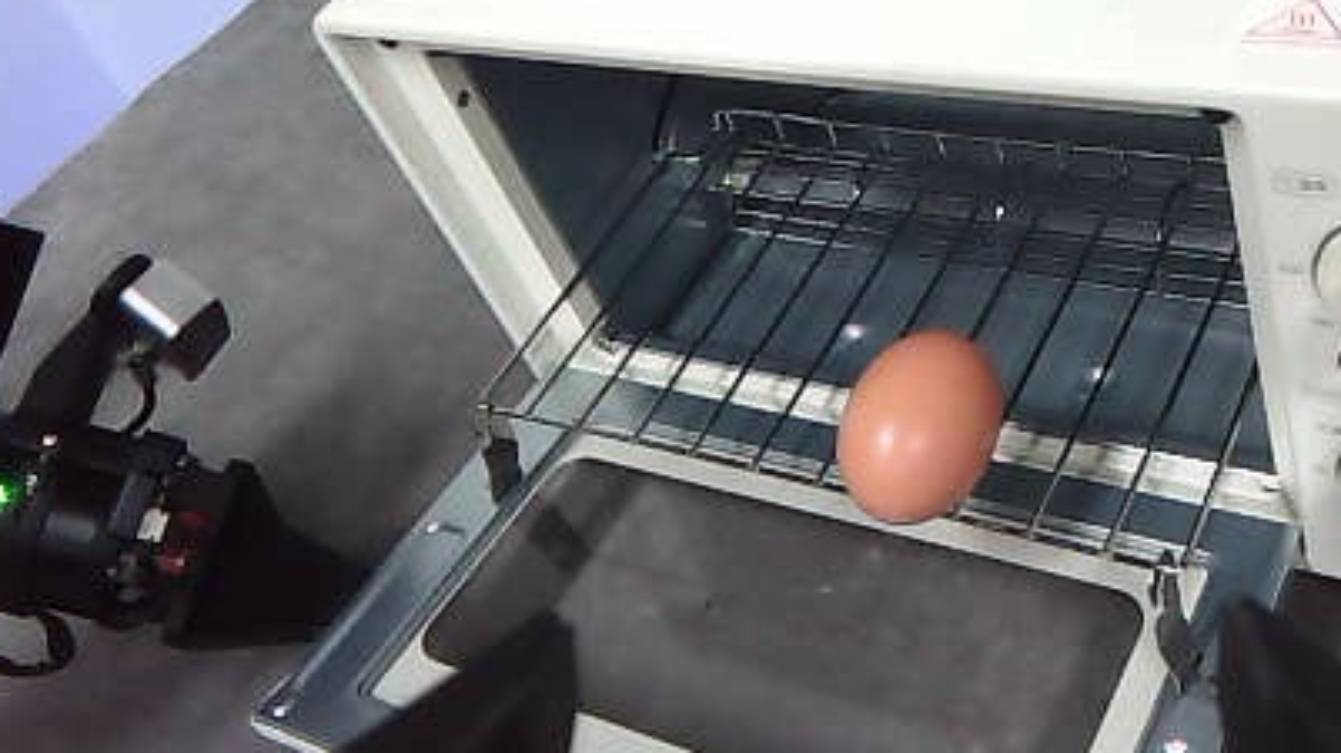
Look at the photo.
Q: Does the egg at pixel <924, 423> exceed the width that fits between gripper fingers opened to 0.02 metres?
A: yes
Q: In this wrist photo, which way must the egg at pixel <924, 423> be shifted sideways to sit at the horizontal centre?
A: left
